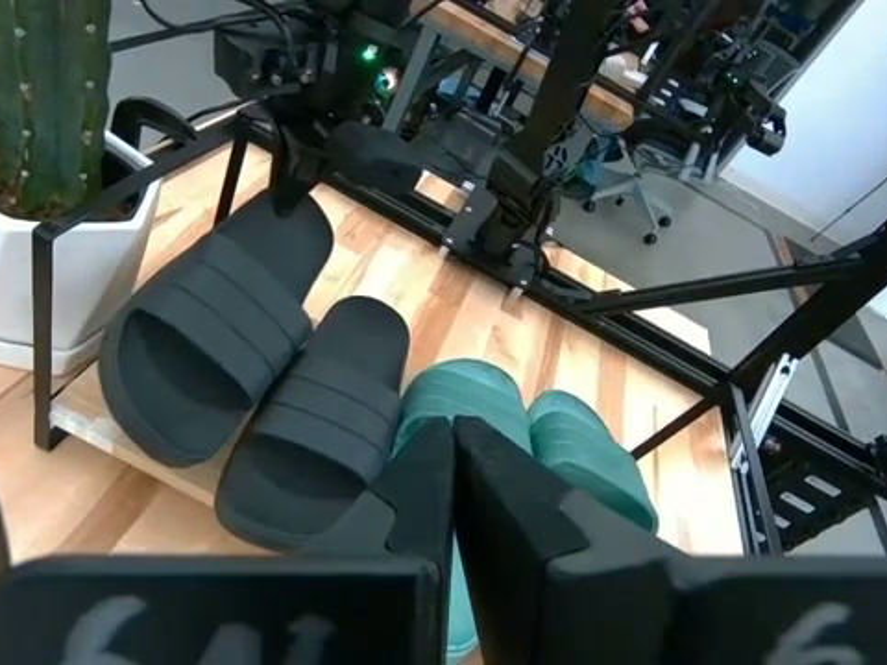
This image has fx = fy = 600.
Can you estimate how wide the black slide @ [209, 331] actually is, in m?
around 0.092 m

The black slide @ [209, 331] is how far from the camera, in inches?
around 13.6 in

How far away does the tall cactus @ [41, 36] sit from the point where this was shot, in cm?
around 32.0 cm

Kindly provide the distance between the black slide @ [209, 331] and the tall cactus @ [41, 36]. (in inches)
around 7.2 in

